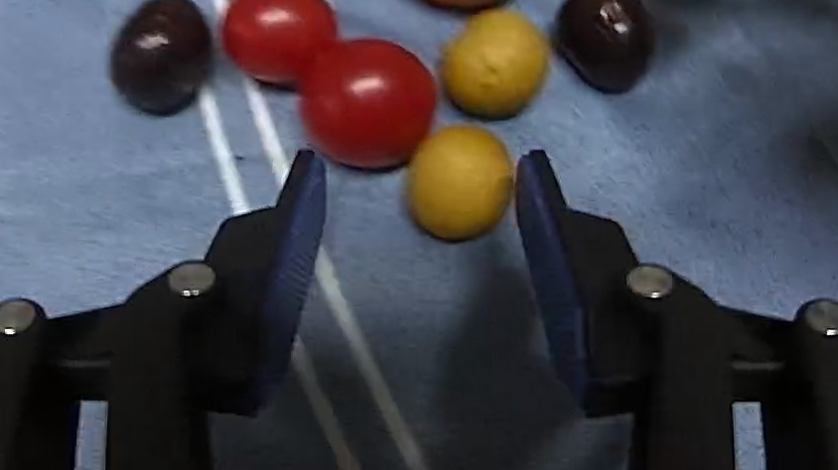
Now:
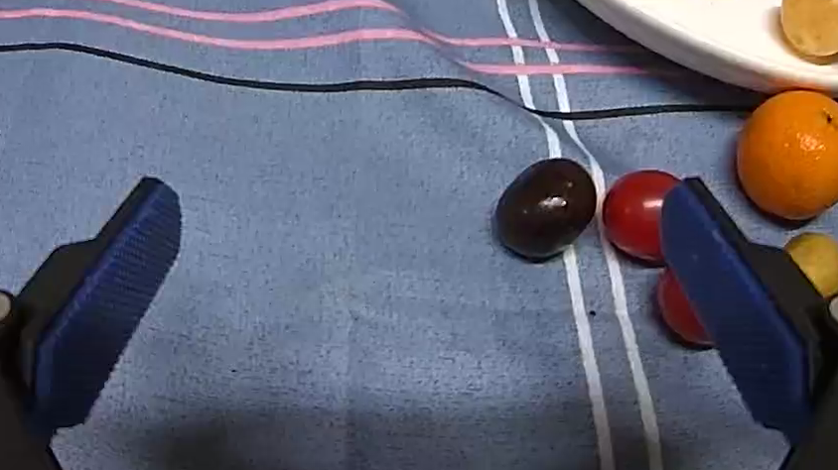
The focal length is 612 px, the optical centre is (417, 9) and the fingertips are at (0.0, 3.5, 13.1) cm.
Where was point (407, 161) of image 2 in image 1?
[35, 43]
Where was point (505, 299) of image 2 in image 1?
[141, 162]
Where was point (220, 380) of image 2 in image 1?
out of view
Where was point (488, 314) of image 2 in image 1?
[126, 183]
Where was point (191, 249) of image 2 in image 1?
out of view
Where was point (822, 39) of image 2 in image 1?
out of view
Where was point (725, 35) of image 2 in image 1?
out of view
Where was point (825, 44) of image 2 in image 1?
out of view
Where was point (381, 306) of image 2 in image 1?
[23, 201]
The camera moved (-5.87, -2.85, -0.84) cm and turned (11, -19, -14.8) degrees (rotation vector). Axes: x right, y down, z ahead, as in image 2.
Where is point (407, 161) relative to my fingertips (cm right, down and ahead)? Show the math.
Same point in image 1: (35, 43)
Lens distortion: too large to triangulate
Depth by eye ≈ 19.5 cm
Right of the camera ≈ -0.3 cm
Down from the camera ≈ 5.0 cm
Offset = (right, down, depth) − fingertips = (-0.3, 5.0, 19.5) − (0.0, 3.5, 13.1) = (-0.3, 1.5, 6.4) cm
Is that point where the fingertips would close? no
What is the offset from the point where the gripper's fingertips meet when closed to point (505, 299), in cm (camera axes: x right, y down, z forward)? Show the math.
Same point in image 1: (141, 162)
Lens distortion: too large to triangulate
Depth by eye ≈ 15.9 cm
Right of the camera ≈ 2.5 cm
Down from the camera ≈ 8.3 cm
Offset = (right, down, depth) − fingertips = (2.5, 8.3, 15.9) − (0.0, 3.5, 13.1) = (2.5, 4.8, 2.8) cm
Is that point where the fingertips would close? no
